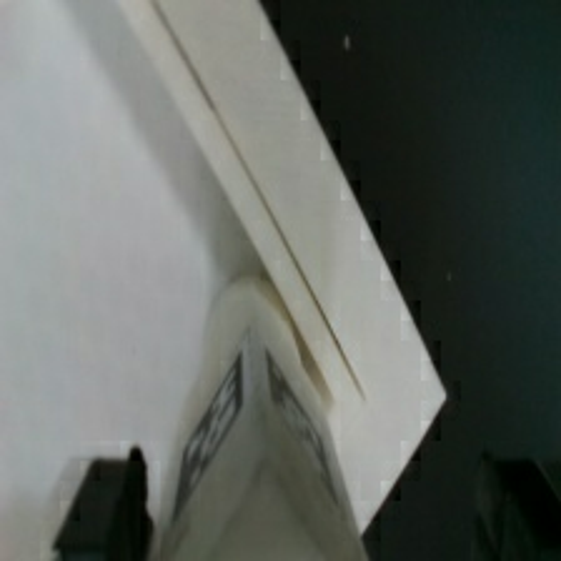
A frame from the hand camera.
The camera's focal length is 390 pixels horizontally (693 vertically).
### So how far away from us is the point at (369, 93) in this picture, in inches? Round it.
6 in

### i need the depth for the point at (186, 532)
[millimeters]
66 mm

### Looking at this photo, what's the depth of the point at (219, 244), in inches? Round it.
6 in

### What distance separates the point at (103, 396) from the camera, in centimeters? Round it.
14 cm

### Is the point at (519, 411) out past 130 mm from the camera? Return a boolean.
true

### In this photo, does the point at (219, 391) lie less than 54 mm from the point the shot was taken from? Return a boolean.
false

